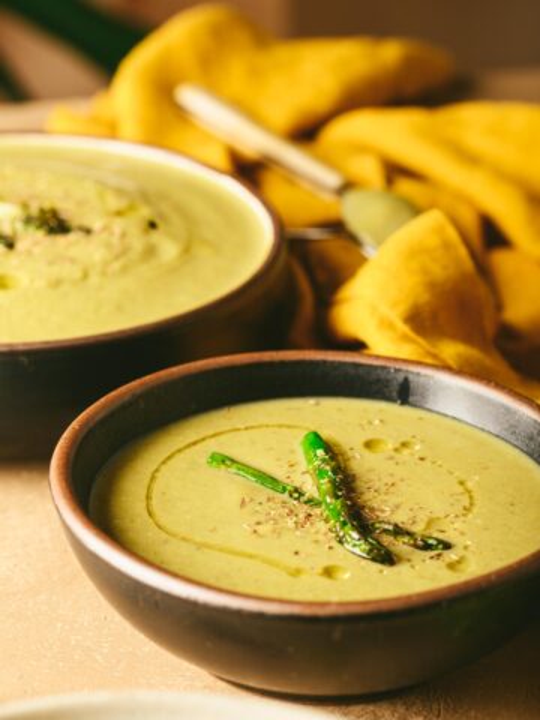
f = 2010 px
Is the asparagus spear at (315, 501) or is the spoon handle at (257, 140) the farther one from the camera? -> spoon handle
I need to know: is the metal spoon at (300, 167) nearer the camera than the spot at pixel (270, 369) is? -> no
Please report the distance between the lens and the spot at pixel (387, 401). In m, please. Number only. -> 0.664
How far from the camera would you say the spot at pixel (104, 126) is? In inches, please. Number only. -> 37.1
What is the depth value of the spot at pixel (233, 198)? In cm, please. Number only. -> 82.7
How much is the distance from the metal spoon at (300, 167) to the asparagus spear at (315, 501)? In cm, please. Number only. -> 30.5
